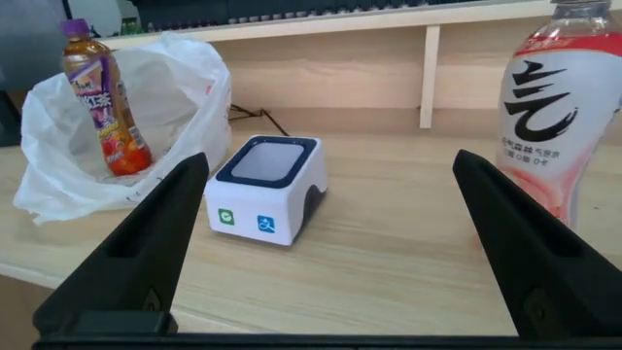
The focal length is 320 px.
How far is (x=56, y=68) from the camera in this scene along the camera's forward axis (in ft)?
2.253

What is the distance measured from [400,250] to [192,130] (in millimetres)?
276

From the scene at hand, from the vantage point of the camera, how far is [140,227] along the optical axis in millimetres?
86

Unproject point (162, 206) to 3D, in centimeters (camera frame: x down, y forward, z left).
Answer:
(0.9, 9.4, 4.3)

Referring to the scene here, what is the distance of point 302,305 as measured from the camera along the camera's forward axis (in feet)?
0.843

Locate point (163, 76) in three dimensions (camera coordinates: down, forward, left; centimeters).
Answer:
(-15.9, 51.9, 23.8)

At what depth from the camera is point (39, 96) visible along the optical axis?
0.474 metres

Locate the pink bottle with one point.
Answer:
[558, 126]

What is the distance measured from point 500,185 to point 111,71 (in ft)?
1.631

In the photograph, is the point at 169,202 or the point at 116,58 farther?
the point at 116,58

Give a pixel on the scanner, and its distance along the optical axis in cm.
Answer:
(267,185), 30.3 cm

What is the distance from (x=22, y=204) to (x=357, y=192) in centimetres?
40.7

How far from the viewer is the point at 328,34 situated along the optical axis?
0.590 metres

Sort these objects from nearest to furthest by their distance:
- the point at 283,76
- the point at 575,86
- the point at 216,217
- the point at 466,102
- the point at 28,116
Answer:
the point at 575,86 → the point at 216,217 → the point at 28,116 → the point at 466,102 → the point at 283,76

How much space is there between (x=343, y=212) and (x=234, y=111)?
45.5 cm

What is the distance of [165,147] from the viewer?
1.853 ft

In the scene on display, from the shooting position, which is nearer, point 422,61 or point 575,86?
point 575,86

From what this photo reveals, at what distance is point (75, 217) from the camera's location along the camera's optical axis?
35.0cm

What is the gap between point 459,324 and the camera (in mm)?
227
